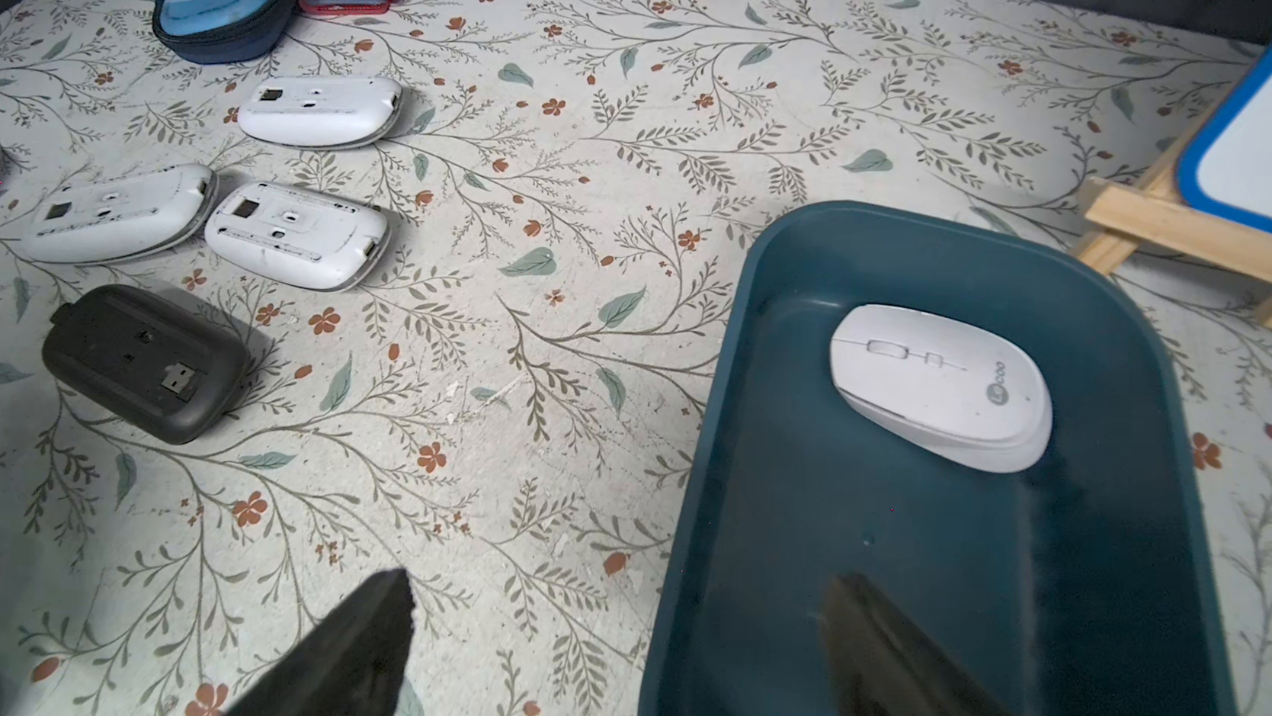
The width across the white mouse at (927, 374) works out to 0.057 m.
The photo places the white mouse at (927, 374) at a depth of 0.231 m.
